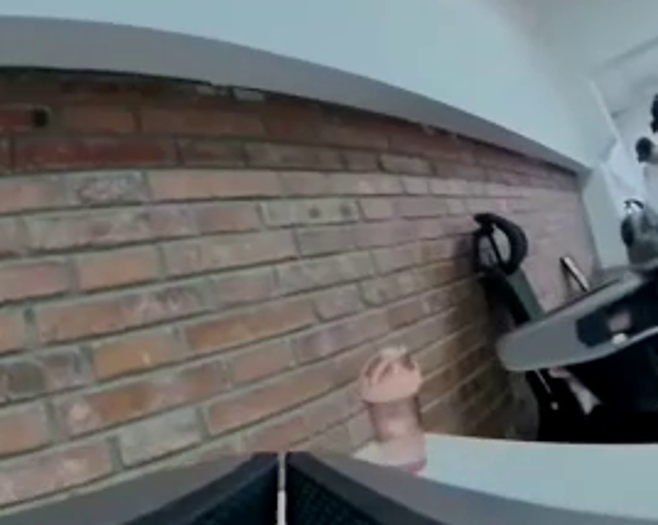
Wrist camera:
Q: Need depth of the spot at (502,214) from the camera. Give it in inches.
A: 49.4 in.
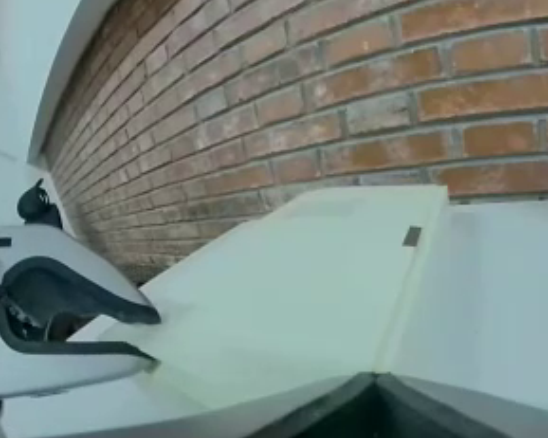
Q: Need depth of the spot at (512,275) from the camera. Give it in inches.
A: 7.6 in.
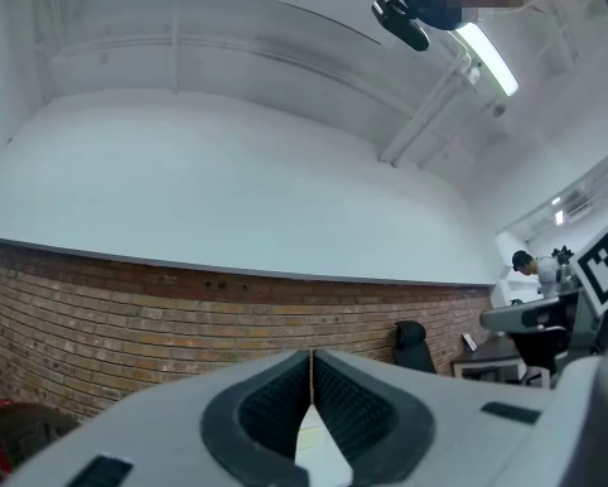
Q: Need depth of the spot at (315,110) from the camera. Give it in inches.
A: 66.5 in.
